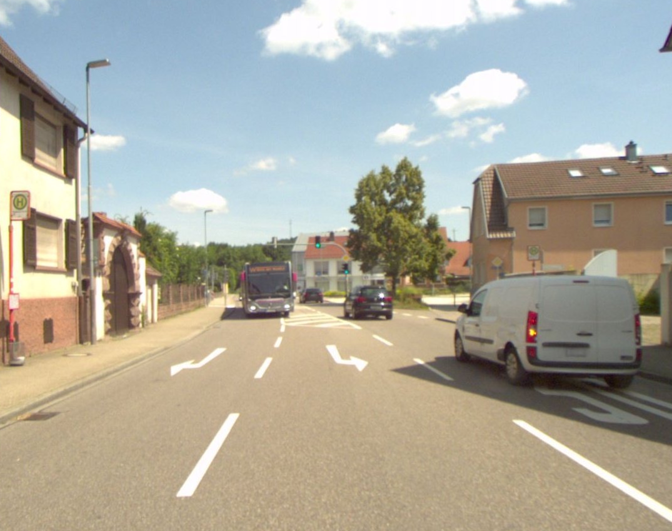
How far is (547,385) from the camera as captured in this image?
8.52 m

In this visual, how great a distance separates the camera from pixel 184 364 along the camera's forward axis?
13043mm

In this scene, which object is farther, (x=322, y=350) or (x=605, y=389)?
(x=322, y=350)

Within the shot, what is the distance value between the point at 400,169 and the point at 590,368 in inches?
1500

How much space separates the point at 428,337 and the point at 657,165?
91.6 feet

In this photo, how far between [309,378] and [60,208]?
882cm

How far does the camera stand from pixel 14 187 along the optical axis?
39.1ft

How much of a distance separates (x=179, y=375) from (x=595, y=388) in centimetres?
735

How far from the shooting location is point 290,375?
11.0 m

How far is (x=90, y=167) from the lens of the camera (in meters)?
15.5

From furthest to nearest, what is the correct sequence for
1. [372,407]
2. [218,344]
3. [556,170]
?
[556,170] > [218,344] > [372,407]

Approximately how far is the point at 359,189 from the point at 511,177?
11555 mm

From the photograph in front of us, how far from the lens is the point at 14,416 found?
23.8 ft

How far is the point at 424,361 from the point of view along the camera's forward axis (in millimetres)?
13464

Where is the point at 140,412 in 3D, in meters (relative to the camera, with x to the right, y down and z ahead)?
(-2.89, 2.14, 7.80)

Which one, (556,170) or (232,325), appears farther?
(556,170)

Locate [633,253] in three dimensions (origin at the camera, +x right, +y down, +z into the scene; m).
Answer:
(16.88, -0.52, 37.43)

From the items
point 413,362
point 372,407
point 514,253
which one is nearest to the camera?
point 372,407

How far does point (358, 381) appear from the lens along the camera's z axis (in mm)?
10161

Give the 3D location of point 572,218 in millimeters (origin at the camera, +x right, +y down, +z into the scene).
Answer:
(13595, -2710, 37692)

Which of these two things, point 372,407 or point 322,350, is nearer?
point 372,407

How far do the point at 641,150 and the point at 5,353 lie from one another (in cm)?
4071

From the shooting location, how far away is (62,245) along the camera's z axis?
14.6m
